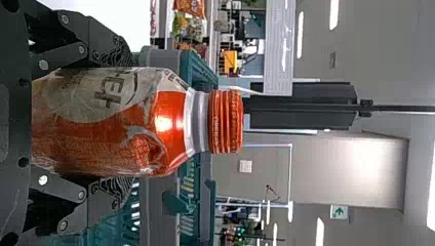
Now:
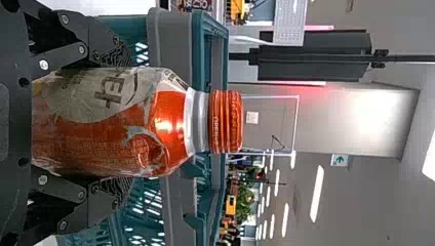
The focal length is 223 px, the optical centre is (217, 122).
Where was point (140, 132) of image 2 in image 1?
moved
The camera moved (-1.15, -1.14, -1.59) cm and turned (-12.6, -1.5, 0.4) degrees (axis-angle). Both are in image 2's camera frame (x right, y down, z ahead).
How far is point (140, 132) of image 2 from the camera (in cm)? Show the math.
Match in image 1: it moved, so can't triangulate
Estimated depth: about 11.9 cm
